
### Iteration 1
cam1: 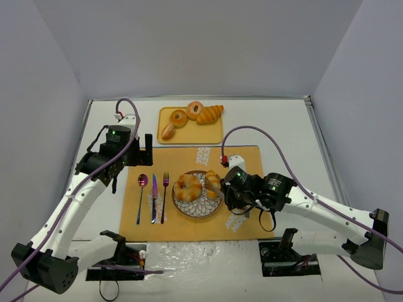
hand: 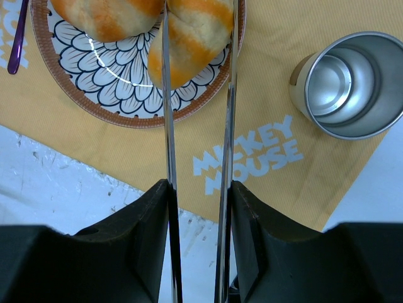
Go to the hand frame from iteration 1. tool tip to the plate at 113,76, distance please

0.184m


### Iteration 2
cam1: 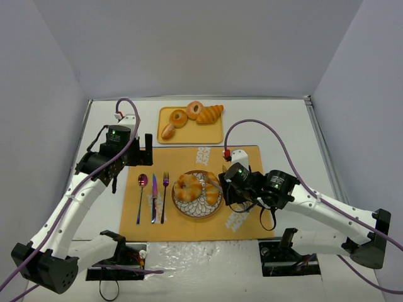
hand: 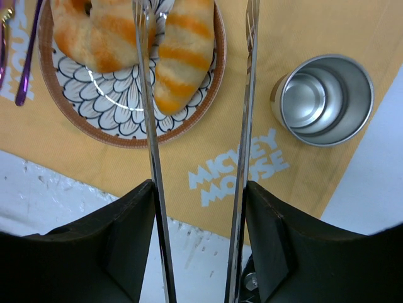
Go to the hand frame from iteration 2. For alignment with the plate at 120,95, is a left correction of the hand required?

yep

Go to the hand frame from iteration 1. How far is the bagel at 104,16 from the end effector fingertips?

0.173m

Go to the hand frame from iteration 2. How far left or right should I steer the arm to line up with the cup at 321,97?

0.140m to the right

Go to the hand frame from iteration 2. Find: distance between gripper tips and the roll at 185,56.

0.137m

